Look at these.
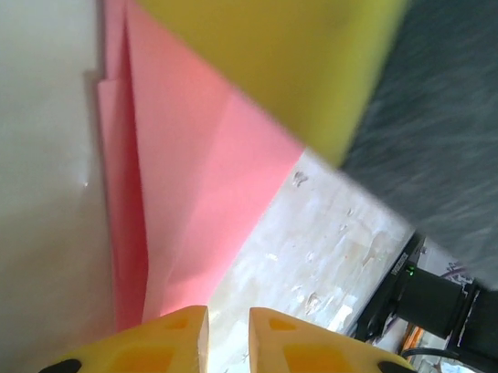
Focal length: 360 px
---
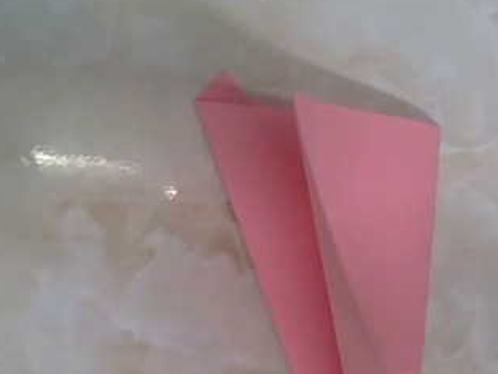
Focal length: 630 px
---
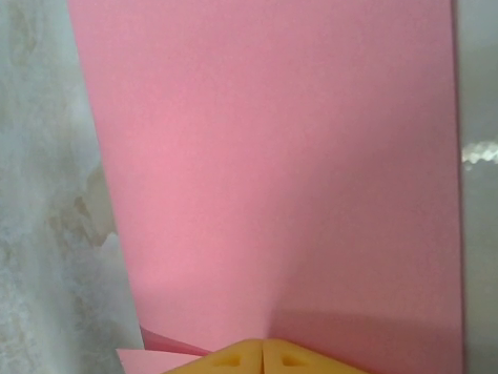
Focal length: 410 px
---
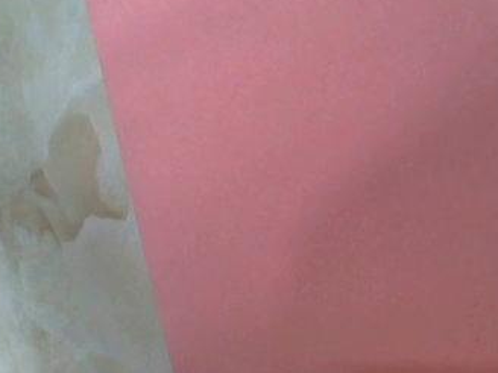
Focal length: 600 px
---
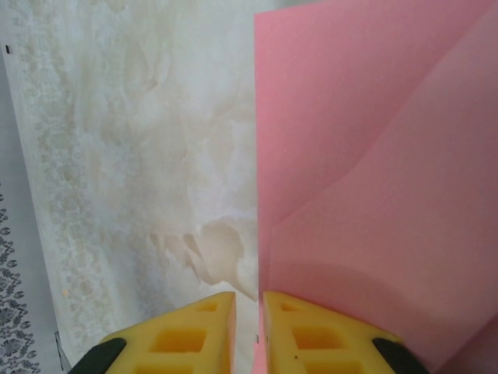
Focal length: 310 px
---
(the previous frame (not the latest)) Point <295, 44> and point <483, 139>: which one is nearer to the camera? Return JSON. {"estimate": "point <483, 139>"}
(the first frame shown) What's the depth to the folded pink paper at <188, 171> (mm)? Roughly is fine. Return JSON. {"estimate_mm": 90}
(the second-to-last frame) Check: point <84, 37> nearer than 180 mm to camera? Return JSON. {"estimate": true}
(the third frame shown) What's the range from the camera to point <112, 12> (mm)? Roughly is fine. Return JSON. {"estimate_mm": 120}
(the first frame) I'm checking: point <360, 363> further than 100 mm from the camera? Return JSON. {"estimate": false}
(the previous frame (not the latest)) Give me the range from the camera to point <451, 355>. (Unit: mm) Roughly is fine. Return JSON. {"estimate_mm": 75}
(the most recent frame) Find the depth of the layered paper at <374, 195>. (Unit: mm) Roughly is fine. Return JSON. {"estimate_mm": 66}
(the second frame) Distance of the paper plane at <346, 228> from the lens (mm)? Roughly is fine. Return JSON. {"estimate_mm": 189}
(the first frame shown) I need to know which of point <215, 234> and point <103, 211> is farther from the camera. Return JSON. {"estimate": "point <215, 234>"}
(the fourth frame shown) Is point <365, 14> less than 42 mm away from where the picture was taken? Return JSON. {"estimate": false}
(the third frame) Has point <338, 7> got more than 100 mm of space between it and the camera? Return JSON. {"estimate": false}
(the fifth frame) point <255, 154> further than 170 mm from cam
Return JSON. {"estimate": false}
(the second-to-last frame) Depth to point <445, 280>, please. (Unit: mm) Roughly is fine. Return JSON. {"estimate_mm": 75}
